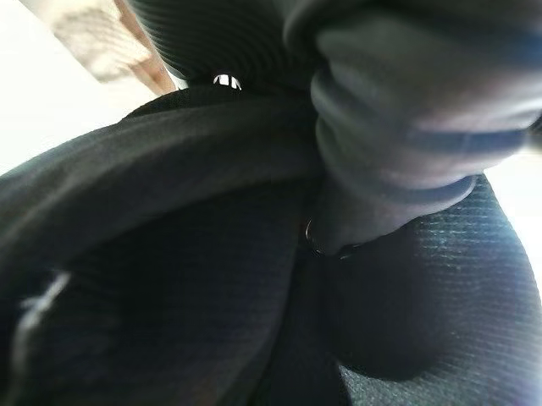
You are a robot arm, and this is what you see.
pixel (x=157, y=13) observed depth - 3 inches
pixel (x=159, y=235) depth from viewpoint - 3 inches
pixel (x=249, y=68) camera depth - 3 inches
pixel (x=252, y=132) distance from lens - 3 inches
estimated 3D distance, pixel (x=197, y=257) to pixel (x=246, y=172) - 1 inch
